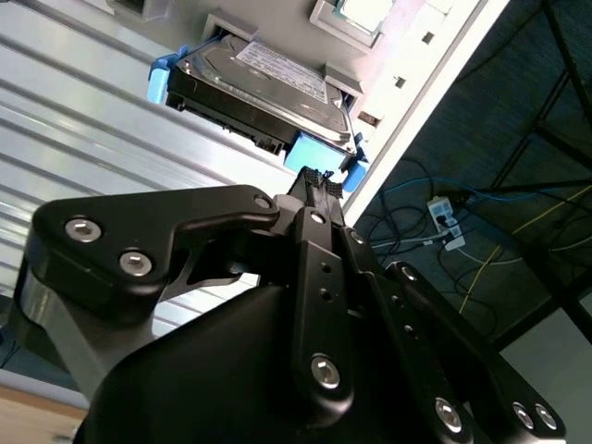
* **the disk near x=264, y=83 depth estimate:** 20.0 cm.
* **3D distance between the spot at pixel x=209, y=172 and the disk near x=264, y=83:** 18.6 cm.
* **greater camera distance (the spot at pixel x=313, y=102, the spot at pixel x=366, y=381):** The spot at pixel x=313, y=102.
* **the spot at pixel x=209, y=172/the spot at pixel x=449, y=181 farther from lens:** The spot at pixel x=449, y=181.
